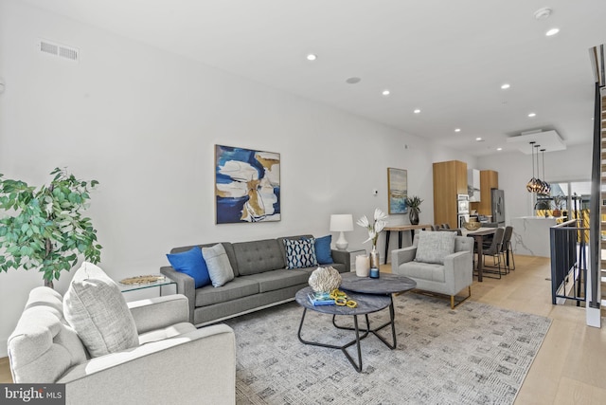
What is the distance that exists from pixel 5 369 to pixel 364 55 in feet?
15.3

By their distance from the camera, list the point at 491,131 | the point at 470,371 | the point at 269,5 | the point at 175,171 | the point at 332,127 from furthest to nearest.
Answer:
the point at 491,131, the point at 332,127, the point at 175,171, the point at 269,5, the point at 470,371

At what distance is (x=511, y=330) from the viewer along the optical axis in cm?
311

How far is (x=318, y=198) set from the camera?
5.29 metres

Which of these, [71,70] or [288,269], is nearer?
[71,70]

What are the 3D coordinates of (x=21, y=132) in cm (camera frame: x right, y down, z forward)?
(-254, -63, 272)

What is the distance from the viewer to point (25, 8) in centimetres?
276

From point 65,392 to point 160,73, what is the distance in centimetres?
336

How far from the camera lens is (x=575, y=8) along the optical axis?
2824 millimetres

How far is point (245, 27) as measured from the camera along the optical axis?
3.15m

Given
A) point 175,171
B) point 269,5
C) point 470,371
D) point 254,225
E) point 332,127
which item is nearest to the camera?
point 470,371

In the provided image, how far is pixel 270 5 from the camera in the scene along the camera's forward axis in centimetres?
279

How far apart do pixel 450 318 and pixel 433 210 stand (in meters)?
5.37

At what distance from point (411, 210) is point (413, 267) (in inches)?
134

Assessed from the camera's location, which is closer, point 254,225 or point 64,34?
point 64,34

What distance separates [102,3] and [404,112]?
4959mm

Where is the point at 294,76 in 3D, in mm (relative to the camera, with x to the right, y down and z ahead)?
(-127, -1784, 4277)

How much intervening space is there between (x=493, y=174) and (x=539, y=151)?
140 cm

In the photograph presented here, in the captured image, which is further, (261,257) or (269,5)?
(261,257)

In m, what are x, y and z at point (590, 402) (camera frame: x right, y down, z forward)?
(1.90, 1.32, 1.99)

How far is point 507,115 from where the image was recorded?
6.03 meters

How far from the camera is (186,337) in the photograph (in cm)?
153

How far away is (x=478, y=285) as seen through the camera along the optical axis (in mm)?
4852
